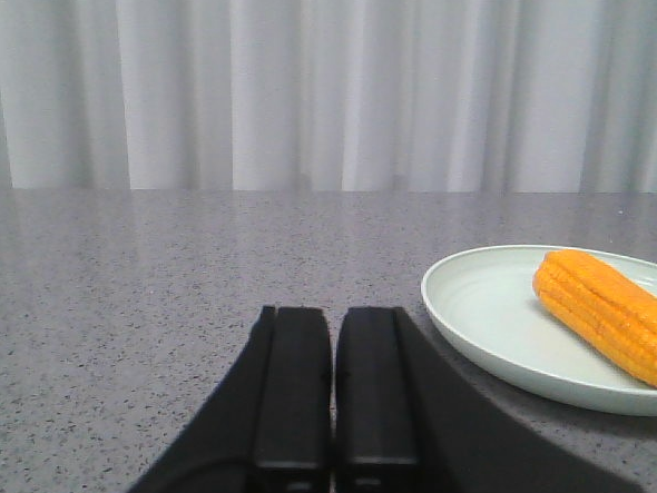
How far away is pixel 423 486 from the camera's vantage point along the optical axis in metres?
0.077

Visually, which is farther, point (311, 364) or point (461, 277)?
point (461, 277)

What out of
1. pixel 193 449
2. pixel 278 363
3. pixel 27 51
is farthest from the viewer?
pixel 27 51

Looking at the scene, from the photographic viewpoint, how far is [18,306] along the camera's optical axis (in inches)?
15.57

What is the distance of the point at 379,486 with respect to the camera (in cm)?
7.8

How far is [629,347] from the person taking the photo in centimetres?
29.3

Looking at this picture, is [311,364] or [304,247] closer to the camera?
[311,364]

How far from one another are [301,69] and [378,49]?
10.0 cm

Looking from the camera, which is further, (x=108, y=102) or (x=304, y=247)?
(x=108, y=102)

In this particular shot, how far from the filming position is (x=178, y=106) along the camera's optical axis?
27.42 inches

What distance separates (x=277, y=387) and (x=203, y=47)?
662mm

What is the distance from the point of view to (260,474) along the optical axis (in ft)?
0.242

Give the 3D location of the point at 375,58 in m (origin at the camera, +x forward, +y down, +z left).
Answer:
(0.671, -0.235, -0.059)

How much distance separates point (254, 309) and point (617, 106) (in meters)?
0.581

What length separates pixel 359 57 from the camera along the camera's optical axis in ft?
2.170

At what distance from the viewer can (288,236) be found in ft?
1.796

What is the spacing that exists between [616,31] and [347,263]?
487 millimetres

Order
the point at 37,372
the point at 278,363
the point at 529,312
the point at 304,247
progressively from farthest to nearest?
the point at 304,247 → the point at 529,312 → the point at 37,372 → the point at 278,363

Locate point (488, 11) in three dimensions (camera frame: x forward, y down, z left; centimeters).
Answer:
(64.5, -28.3, -19.2)

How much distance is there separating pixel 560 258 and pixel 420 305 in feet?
0.326

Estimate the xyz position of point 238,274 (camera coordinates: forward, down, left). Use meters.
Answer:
(0.452, 0.023, 0.074)

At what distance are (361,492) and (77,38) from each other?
73.2 centimetres

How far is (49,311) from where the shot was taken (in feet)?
1.271
